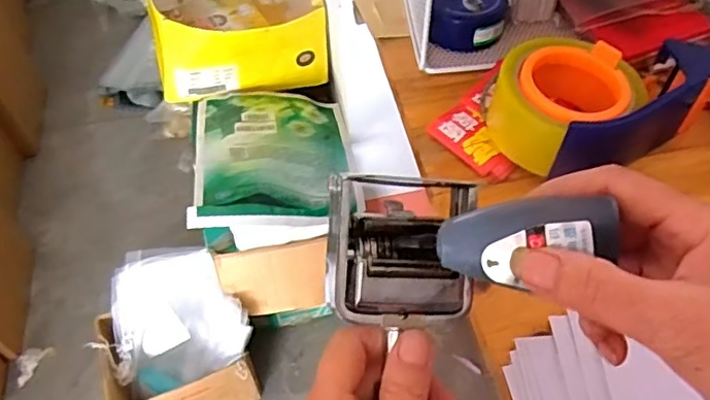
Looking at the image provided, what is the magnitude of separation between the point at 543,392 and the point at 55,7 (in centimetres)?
161.3

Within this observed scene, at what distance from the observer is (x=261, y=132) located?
2.354ft

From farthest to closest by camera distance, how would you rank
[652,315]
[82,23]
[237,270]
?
[82,23]
[237,270]
[652,315]

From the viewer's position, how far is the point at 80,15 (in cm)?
152.8

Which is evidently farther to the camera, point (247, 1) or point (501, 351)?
point (247, 1)

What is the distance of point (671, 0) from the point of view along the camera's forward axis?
0.471m

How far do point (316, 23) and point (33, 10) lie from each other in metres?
1.082

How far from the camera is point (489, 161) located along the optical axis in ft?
1.377

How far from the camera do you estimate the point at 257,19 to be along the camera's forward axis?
0.960m

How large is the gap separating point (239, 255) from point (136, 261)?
0.132m

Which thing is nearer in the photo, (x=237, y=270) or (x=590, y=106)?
(x=590, y=106)

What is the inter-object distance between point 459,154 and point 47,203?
3.019ft

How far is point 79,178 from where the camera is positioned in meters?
1.145

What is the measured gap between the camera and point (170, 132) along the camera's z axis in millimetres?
1195

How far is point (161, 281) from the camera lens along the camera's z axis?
2.495ft

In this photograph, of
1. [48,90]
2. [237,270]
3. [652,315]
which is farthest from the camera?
[48,90]

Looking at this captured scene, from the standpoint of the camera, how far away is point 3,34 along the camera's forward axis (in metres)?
1.111

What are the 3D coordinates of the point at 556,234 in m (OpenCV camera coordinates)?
(0.080, 0.014, 0.234)

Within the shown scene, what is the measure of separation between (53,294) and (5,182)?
0.233m

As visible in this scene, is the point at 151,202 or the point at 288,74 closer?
the point at 288,74

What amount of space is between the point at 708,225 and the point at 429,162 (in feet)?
0.748

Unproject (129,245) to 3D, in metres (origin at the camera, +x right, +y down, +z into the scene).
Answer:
(-0.389, 0.079, 1.037)

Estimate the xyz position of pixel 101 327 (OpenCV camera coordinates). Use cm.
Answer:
(-33.1, 16.6, 78.7)
